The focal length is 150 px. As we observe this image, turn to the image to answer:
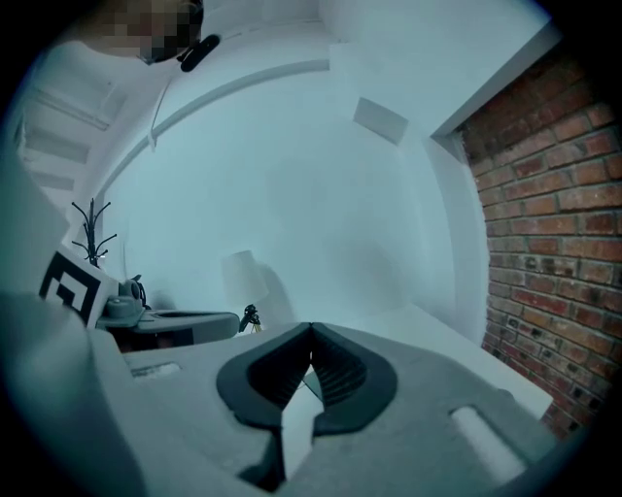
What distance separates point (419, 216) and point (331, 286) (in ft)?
1.59

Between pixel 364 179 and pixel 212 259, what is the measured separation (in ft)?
2.53

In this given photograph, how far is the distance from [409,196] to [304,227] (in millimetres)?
484

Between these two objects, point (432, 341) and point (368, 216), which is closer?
point (432, 341)

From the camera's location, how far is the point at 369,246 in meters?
0.57

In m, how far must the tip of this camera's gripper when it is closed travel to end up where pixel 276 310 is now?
0.55

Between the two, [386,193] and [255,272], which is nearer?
[255,272]

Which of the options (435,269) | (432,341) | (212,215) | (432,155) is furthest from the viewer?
(212,215)

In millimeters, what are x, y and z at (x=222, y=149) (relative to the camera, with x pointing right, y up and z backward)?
(-461, 511, -602)

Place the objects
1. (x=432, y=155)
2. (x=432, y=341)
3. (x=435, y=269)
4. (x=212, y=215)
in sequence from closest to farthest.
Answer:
(x=432, y=341) → (x=432, y=155) → (x=435, y=269) → (x=212, y=215)

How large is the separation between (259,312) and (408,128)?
1007mm

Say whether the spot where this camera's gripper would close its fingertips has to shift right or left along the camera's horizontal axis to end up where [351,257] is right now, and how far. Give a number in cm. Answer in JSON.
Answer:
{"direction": "right", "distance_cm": 16.6}

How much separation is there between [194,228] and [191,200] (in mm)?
153

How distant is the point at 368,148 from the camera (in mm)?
568

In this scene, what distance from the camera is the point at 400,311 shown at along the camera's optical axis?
0.54 metres

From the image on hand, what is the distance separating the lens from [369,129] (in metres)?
0.56

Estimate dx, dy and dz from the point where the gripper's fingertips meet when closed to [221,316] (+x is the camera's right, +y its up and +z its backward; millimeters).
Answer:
(-85, -17, -21)

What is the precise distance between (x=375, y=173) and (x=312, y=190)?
0.945 feet

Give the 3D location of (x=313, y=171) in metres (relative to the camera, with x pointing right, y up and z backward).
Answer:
(0.007, 0.327, -0.582)

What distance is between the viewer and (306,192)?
585 millimetres

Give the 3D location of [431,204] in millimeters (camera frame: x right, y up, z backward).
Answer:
(465, 170, -464)

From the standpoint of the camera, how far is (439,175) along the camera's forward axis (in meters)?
0.41

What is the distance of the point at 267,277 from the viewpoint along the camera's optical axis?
59.6cm

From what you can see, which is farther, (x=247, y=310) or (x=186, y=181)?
(x=186, y=181)

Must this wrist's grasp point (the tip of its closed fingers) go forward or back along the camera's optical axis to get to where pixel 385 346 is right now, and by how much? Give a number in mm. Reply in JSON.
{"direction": "back", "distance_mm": 39}

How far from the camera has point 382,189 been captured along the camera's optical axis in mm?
568

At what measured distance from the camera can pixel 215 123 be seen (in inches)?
23.82
